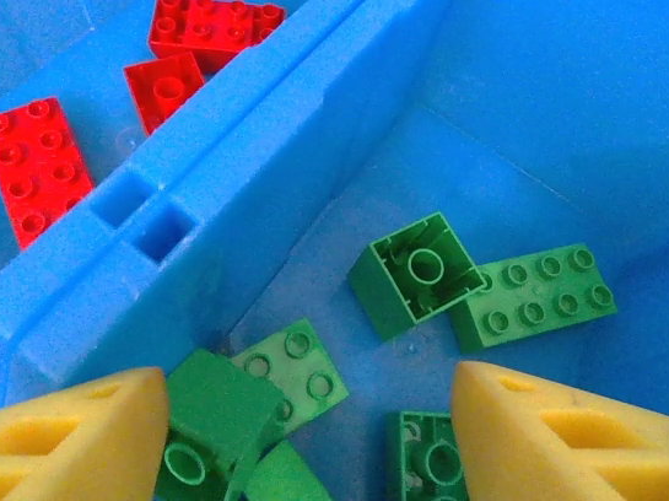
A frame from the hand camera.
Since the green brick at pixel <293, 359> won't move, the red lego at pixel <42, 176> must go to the right in the image to meet it.
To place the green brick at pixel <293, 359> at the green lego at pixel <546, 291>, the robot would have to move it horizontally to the right in the image.
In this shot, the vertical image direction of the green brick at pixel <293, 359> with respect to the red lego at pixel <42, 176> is down.
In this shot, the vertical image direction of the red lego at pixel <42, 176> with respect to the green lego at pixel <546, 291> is up.
